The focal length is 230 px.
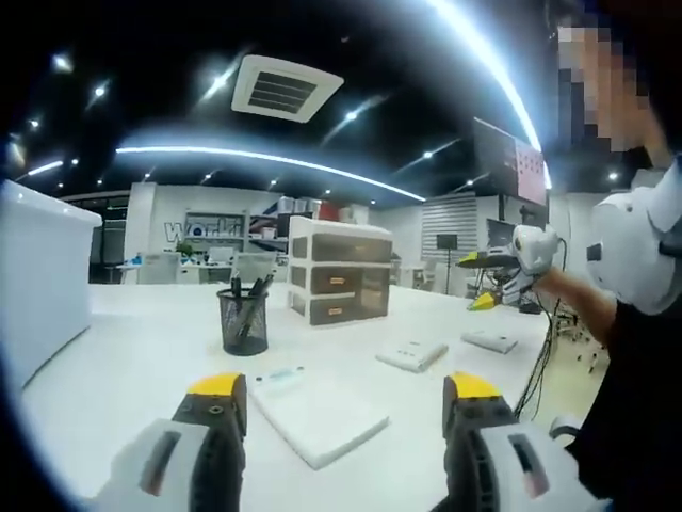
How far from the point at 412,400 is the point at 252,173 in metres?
5.164

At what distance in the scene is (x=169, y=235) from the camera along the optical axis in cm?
390.5

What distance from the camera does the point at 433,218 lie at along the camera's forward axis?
5.294m

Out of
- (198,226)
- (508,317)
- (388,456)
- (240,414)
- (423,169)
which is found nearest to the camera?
(240,414)

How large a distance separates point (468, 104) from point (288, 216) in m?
2.979

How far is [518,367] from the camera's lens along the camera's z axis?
262mm

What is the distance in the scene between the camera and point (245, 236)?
470.6 cm

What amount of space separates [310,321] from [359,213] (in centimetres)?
610.1

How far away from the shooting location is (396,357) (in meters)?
0.324

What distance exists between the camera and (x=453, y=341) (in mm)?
406

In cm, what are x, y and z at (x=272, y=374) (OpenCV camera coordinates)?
(-8.9, 12.6, 24.3)

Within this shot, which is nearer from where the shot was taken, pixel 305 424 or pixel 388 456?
pixel 388 456

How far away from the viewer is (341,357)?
1.124ft

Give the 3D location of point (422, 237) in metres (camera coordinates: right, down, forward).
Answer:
(1.998, -0.873, 5.518)

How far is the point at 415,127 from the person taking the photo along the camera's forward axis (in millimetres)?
2635

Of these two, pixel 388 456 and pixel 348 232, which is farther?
pixel 348 232

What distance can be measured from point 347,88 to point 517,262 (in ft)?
8.662
